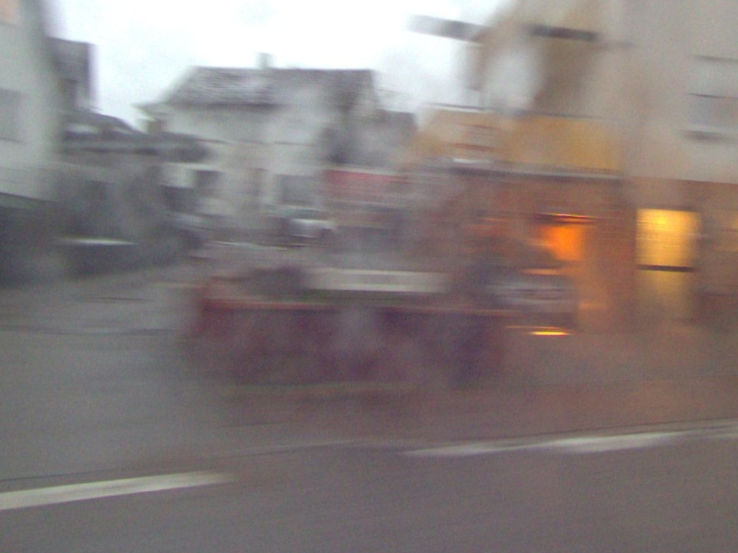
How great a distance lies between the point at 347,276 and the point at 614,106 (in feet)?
29.7

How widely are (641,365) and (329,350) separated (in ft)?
12.5

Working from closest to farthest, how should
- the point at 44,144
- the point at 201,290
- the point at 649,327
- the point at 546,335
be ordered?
the point at 201,290, the point at 546,335, the point at 649,327, the point at 44,144

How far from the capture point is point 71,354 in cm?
800

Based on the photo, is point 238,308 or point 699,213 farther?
point 699,213

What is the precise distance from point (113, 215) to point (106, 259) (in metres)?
3.82

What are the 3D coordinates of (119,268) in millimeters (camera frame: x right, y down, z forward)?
(-5143, -191, 16665)

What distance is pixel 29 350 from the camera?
8.15 meters

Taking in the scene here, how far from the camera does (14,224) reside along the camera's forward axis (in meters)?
13.6

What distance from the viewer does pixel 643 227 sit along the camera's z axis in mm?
14027

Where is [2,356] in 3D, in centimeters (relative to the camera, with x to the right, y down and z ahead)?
(-345, 71, 772)

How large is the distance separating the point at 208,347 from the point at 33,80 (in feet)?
45.8

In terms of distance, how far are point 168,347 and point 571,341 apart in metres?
5.06

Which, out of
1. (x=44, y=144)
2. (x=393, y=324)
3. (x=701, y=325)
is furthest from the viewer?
(x=44, y=144)

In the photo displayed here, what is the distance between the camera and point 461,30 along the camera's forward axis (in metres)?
7.15

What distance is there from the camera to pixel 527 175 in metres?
13.7

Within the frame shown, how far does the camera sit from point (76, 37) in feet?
162

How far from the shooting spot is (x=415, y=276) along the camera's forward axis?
698 cm

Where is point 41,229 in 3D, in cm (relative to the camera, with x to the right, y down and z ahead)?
(-592, -83, 1465)

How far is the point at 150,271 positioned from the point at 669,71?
10942 mm

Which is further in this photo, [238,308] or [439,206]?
[439,206]

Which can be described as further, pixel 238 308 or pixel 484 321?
pixel 484 321

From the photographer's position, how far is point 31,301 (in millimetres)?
11524
